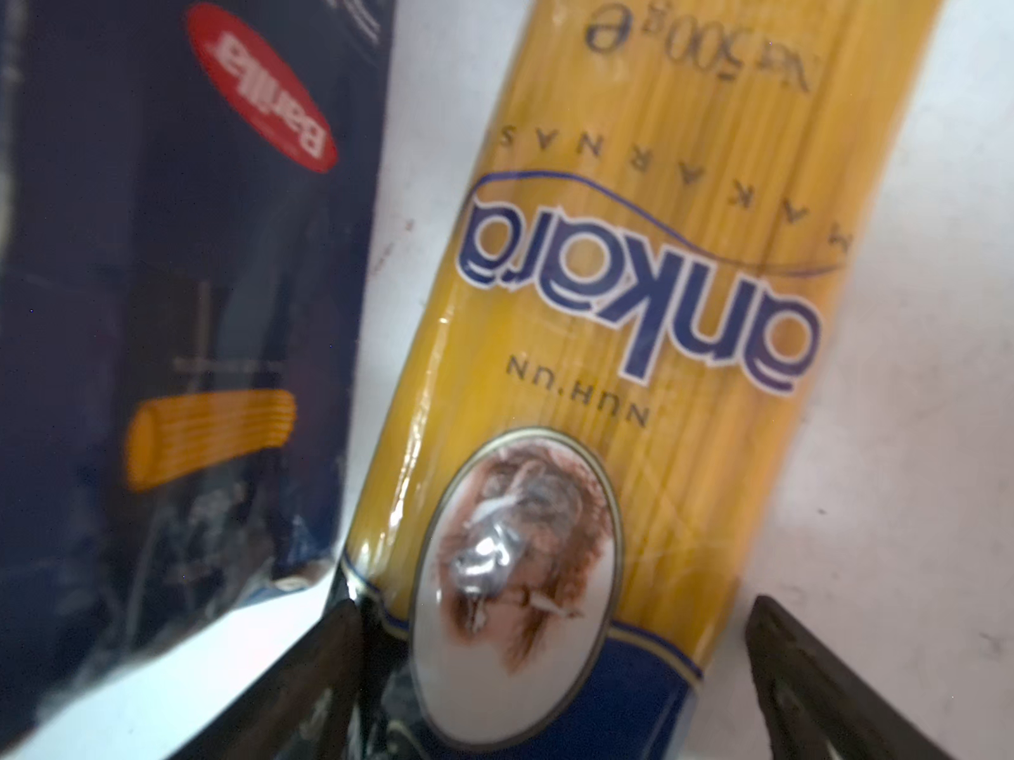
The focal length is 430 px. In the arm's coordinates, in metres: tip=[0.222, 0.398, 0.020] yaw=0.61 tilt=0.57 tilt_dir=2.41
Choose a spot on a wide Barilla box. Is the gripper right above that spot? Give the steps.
Wide Barilla box: pixel (173, 130)
Going straight down, the gripper lands at: (556, 622)
Offset right in the picture ≈ -0.055 m
Offset up in the picture ≈ 0.084 m
Picture right, in the arm's axes = (cos(yaw), sin(yaw)) = (cos(0.61), sin(0.61)) = (0.820, 0.573)
Picture up, in the arm's axes = (-sin(yaw), cos(yaw)) = (-0.573, 0.820)
Move = offset right × picture right + offset up × picture up = -0.055 × (0.820, 0.573) + 0.084 × (-0.573, 0.820) = (-0.093, 0.037) m
Target = tip + move = (0.222, 0.398) + (-0.093, 0.037) = (0.129, 0.435) m
Length of the move = √((-0.093)² + 0.037²) = 0.100 m
Lined up (within 0.02 m)? 0.100 ≥ 0.02, so no
